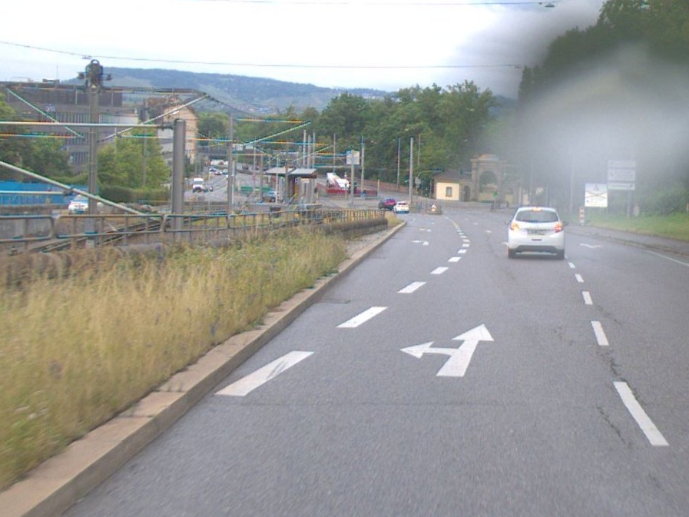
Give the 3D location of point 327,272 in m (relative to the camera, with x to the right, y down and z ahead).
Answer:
(-0.31, 0.25, 24.16)

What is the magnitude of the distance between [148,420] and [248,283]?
9277mm

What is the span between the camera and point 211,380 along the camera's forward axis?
34.8 feet

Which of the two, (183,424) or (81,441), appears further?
(183,424)

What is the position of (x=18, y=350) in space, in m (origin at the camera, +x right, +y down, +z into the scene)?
(-1.99, 0.53, 7.94)

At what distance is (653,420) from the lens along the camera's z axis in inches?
360

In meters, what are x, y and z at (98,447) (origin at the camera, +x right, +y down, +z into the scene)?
(-1.42, 1.05, 7.52)

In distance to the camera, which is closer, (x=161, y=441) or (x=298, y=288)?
(x=161, y=441)

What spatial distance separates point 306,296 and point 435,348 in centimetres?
608

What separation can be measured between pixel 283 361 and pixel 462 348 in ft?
7.50

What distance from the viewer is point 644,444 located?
26.6 ft

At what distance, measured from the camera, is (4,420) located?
22.3 feet

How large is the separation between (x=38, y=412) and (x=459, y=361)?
592 centimetres

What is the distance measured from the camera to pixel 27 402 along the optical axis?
7.44 metres

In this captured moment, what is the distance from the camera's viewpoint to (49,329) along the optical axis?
32.4 ft

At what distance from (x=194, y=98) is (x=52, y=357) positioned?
37.4 meters

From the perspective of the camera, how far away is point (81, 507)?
6479 mm

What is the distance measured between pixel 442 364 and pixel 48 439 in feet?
19.5

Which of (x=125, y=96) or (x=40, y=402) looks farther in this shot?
(x=125, y=96)

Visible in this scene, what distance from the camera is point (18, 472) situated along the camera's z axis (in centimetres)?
650

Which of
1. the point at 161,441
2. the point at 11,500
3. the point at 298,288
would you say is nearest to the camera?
the point at 11,500

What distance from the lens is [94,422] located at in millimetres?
8104

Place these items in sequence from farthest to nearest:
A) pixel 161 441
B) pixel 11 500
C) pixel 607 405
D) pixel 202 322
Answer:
pixel 202 322, pixel 607 405, pixel 161 441, pixel 11 500
